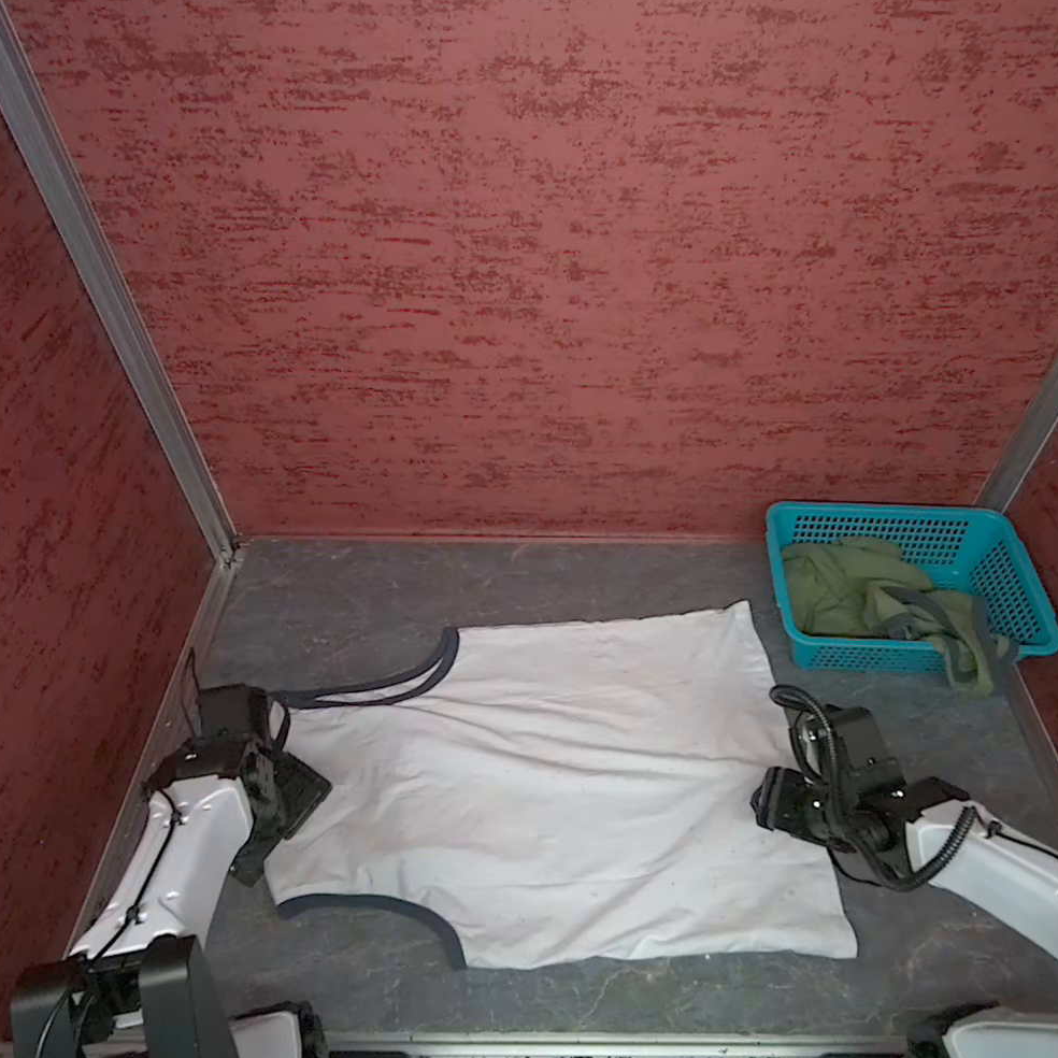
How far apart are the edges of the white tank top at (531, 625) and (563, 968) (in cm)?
46.6
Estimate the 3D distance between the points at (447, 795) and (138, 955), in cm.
52.6
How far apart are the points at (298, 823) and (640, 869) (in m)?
0.383
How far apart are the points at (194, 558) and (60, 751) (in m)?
0.412
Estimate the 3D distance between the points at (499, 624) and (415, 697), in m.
0.181
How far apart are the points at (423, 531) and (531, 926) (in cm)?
66.4
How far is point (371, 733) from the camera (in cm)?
99.9
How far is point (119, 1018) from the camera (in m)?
0.453
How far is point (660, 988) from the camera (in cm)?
82.5
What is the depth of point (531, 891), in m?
0.883
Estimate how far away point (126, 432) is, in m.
1.008
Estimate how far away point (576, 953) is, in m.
0.827
